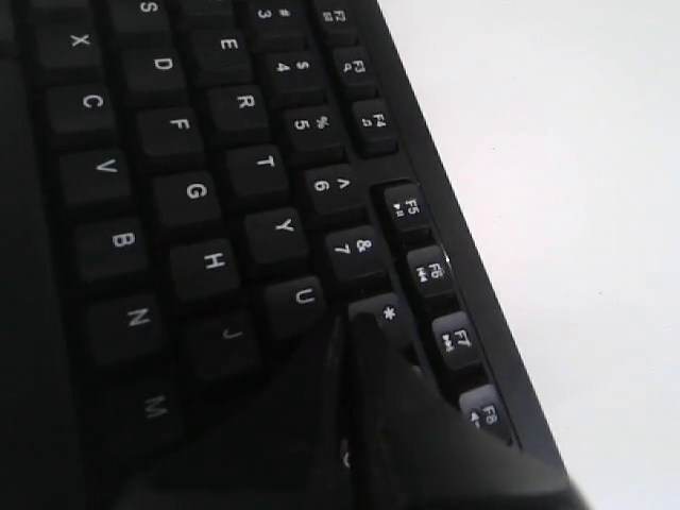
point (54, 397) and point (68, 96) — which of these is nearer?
point (54, 397)

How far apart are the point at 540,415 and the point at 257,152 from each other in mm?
102

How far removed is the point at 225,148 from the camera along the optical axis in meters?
0.14

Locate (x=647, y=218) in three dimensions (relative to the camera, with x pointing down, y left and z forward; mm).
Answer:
(-6, -122, 210)

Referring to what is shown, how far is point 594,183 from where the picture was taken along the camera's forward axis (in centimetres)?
20.7

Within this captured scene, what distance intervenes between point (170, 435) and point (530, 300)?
4.81 inches

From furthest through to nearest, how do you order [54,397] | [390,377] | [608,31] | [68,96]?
1. [608,31]
2. [68,96]
3. [54,397]
4. [390,377]

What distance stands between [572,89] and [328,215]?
0.465 ft

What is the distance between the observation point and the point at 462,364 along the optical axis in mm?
134

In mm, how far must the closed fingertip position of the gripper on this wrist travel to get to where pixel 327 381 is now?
36

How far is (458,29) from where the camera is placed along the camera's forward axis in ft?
0.70

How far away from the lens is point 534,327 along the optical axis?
175mm

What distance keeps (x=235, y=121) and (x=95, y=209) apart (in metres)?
0.04

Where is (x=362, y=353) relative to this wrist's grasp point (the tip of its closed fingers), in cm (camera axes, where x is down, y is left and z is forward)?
(-1.2, -0.3, -2.5)

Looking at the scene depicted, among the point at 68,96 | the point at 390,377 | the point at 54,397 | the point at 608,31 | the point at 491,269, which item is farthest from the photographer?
the point at 608,31

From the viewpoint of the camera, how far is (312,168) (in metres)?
0.15

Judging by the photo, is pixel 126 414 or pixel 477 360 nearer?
pixel 126 414

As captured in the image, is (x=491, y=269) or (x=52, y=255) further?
(x=491, y=269)

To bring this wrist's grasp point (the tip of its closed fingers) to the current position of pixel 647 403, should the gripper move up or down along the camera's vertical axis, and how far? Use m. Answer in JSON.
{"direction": "down", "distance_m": 0.024}

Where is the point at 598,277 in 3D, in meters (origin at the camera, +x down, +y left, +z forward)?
(0.016, -0.094, 0.191)

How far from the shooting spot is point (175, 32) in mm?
150

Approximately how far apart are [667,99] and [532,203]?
105 mm

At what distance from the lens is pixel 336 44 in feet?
0.54

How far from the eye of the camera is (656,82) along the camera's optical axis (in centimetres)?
24.3

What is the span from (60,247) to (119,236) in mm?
13

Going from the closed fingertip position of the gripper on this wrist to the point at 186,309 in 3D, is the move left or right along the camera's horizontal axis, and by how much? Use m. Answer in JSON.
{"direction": "left", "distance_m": 0.037}

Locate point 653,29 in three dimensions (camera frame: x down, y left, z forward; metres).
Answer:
(-0.100, -0.154, 0.258)
